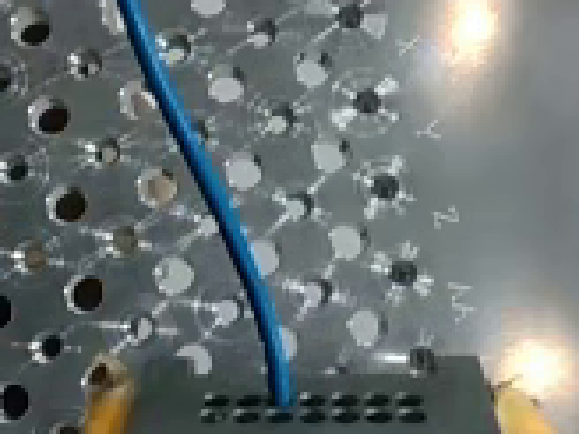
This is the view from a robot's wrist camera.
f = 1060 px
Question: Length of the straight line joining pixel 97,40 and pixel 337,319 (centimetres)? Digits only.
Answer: 8.2

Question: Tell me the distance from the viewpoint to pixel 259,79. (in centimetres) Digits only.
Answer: 24.2

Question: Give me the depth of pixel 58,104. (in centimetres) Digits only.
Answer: 24.1

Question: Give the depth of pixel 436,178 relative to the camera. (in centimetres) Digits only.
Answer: 24.3

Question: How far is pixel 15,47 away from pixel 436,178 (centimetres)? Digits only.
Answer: 9.8

